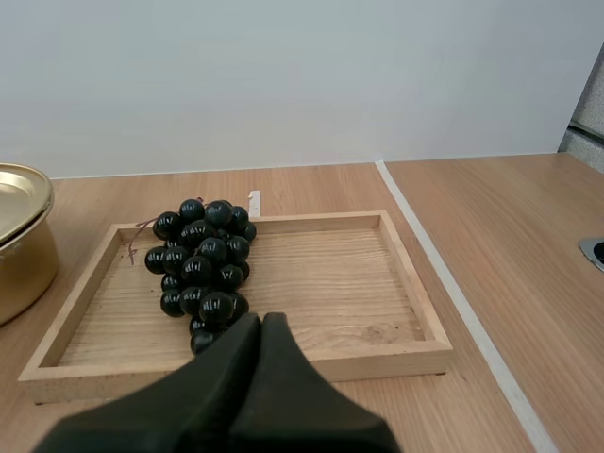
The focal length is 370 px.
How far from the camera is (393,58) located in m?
0.417

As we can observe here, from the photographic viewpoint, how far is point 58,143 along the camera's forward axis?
442 millimetres

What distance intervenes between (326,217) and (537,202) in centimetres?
24.9

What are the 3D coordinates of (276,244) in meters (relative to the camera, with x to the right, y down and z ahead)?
(-0.028, 0.014, 0.339)

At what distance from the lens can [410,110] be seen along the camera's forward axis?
45.7 centimetres

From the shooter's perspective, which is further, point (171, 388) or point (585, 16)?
point (585, 16)

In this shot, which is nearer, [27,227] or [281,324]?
[281,324]

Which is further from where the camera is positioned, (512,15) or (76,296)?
(512,15)

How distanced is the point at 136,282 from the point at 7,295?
8.7 cm

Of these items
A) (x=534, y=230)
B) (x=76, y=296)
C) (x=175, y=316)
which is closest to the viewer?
(x=175, y=316)

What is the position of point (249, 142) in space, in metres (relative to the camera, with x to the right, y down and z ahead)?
(-0.072, -0.111, 0.462)

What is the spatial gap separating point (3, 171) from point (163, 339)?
22.3cm

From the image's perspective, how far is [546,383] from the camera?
23.2 centimetres

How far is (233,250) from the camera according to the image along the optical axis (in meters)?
0.272

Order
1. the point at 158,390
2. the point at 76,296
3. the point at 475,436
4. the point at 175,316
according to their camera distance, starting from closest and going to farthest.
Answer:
1. the point at 158,390
2. the point at 475,436
3. the point at 175,316
4. the point at 76,296

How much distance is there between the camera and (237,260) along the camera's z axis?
27.2 cm

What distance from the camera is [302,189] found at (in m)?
0.438

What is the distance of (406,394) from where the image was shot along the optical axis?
0.228 meters

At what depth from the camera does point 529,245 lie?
34.5cm

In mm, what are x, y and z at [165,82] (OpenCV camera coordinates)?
(-159, -167, 411)

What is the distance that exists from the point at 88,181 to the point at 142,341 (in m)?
0.300

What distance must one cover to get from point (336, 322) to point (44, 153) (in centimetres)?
42.1

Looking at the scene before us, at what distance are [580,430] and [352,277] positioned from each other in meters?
0.170
